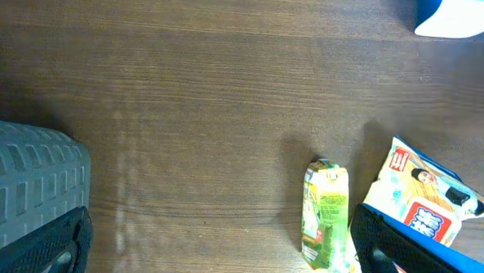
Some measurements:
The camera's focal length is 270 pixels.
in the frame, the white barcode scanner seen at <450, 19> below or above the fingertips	above
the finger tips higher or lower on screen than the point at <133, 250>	higher
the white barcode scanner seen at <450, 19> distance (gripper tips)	430 mm
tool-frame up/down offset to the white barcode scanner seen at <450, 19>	up 47 mm
